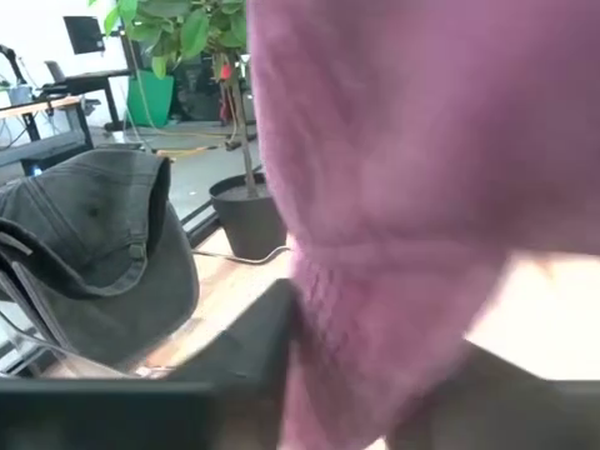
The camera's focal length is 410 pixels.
I want the depth gap: how far behind the surface at x=108, y=214 is the surface at x=185, y=103? [centimeters] 472.7 centimetres
distance from camera to the surface at x=71, y=283? [centimeters] 34.4 centimetres
Need the camera-distance difference: the surface at x=0, y=161 minus the surface at x=526, y=321. [centimeters] 242.7 centimetres
Tell me the distance from the camera to the surface at x=376, y=358. [centimeters] 7.5 centimetres
